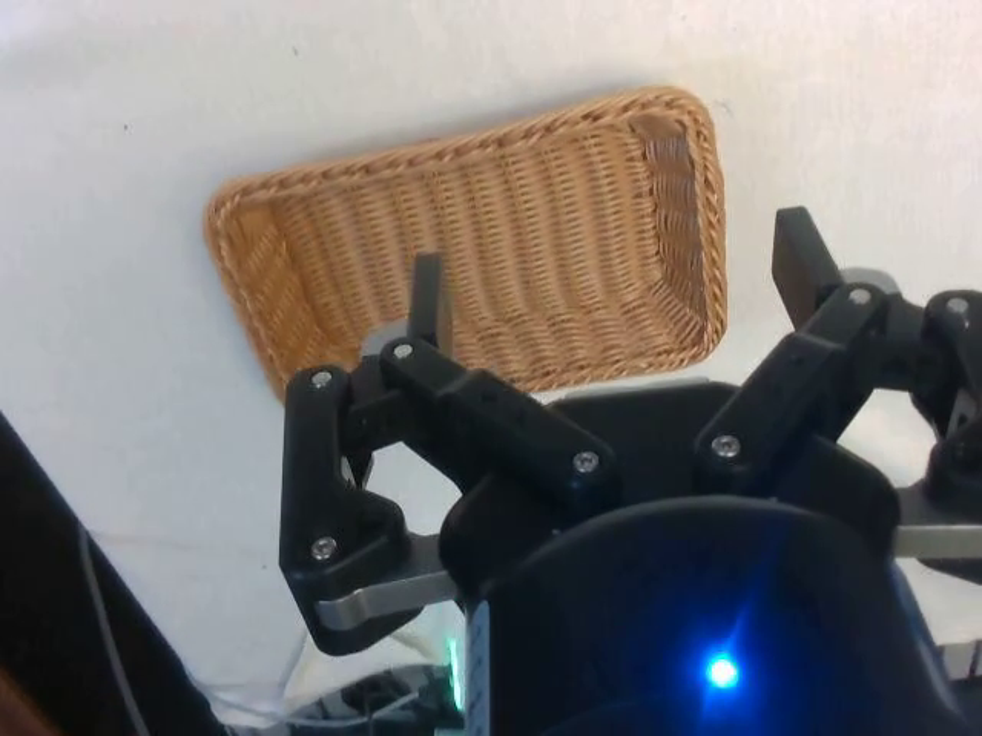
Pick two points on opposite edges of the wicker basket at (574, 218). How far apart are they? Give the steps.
True size ≈ 29.7 cm
Edges: (243, 321), (724, 214)
Apparent size = √((724 - 243)² + (321 - 214)²) = 493 px
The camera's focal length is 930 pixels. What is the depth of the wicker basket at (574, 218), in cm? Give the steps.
Depth = focal length × true size / apparent size = 930 × 29.7 / 493 = 56.0 cm
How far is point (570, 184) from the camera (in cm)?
58.7
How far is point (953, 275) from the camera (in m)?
0.666
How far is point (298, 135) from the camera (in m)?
0.567
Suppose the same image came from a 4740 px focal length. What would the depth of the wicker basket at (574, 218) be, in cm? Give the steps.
Depth = focal length × true size / apparent size = 4740 × 29.7 / 493 = 285.6 cm
